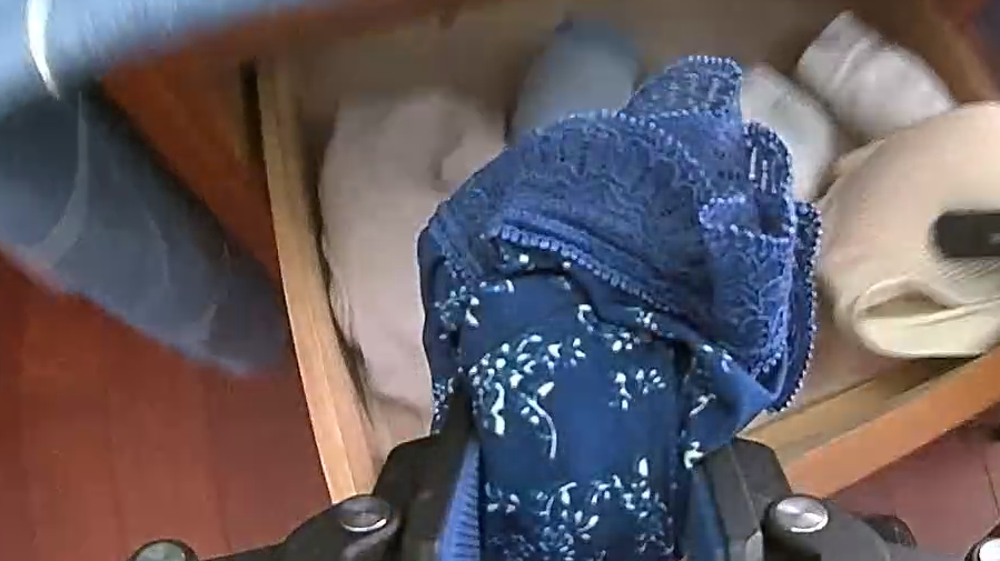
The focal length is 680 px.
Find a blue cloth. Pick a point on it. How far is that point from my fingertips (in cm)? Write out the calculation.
Where the fingertips would meet: pixel (583, 375), depth: about 13.1 cm
Blue cloth: pixel (619, 283), depth: about 9.6 cm
Forward = object depth - fingertip depth = 9.6 - 13.1 = -3.5 cm
Right of the fingertips: about 0.5 cm
Down from the fingertips: about -2.3 cm
Straight-line distance = sqrt(forward^2 + right^2 + down^2) = sqrt((-3.5)^2 + 0.5^2 + (-2.3)^2) = 4.2 cm
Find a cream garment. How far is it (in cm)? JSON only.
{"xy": [402, 152], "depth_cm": 31.6}
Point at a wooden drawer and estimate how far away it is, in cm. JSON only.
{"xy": [730, 17], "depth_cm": 44.4}
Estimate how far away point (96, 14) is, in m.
0.117
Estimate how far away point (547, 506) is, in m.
0.088
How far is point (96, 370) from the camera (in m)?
0.524
